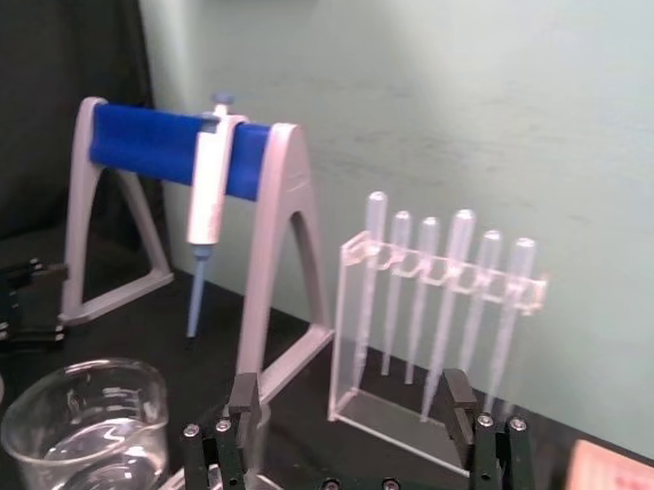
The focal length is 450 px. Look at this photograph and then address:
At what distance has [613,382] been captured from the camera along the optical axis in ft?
2.375

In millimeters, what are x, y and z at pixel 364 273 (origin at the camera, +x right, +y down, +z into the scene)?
(32, 25, 390)

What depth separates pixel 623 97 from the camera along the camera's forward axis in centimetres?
59.0

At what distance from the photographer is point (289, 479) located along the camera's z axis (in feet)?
1.245

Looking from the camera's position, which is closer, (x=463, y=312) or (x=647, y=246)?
(x=647, y=246)

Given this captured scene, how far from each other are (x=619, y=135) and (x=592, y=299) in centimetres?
24.9

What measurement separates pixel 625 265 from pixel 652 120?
204mm

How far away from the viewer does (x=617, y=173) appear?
620 millimetres

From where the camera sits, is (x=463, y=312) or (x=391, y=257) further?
(x=463, y=312)

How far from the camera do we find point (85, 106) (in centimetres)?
52.0

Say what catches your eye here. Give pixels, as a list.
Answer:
- beaker (88, 434)

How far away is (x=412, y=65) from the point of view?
719 mm

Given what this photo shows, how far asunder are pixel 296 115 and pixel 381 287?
37.7cm

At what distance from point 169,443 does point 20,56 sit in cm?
67.2

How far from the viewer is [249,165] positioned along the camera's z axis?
0.417 metres

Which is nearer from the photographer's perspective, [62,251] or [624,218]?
[624,218]

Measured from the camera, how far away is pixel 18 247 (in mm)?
771

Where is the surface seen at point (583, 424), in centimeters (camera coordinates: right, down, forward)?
(43.7, 30.6, 77.4)
